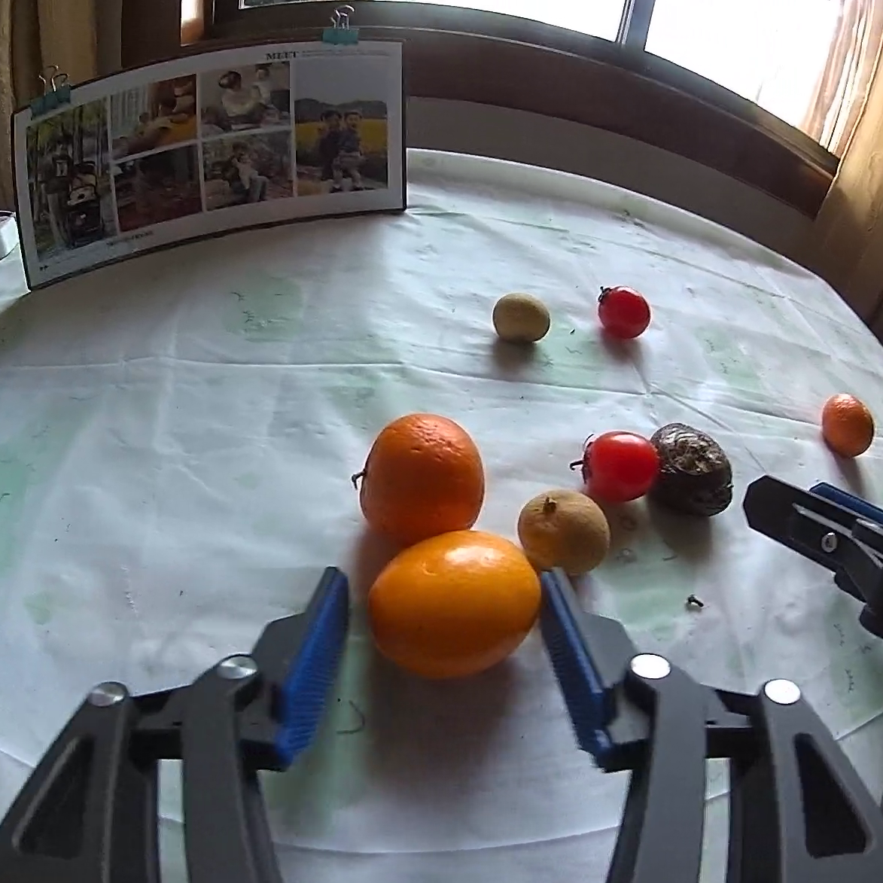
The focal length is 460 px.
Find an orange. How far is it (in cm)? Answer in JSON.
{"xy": [455, 600], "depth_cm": 9.8}
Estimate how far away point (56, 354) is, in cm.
17.8
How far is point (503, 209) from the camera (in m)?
0.334
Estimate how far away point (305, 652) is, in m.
0.082
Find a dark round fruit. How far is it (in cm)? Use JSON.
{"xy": [693, 481], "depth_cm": 15.3}
